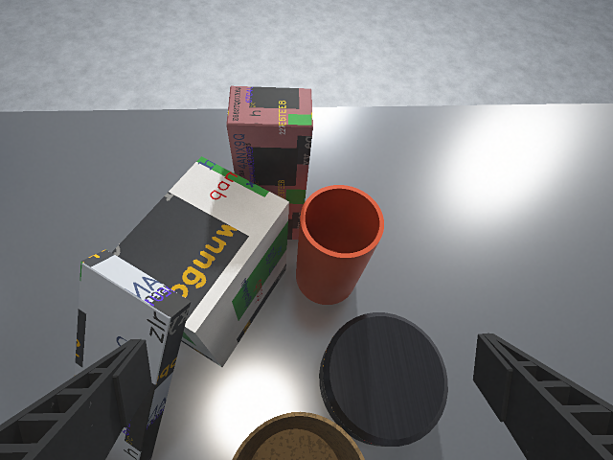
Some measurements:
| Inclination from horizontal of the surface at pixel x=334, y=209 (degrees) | 90° |
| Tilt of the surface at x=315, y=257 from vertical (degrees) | 0° |
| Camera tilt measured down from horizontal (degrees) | 61° |
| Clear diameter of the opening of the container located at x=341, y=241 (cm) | 4.7 cm |
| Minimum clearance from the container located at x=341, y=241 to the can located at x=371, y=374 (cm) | 2.1 cm |
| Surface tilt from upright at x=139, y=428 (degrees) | 34° |
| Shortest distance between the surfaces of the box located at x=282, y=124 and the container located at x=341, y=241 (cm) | 1.3 cm |
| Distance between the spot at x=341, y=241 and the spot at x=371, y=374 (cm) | 10.5 cm |
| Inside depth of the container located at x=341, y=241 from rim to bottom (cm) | 9.0 cm |
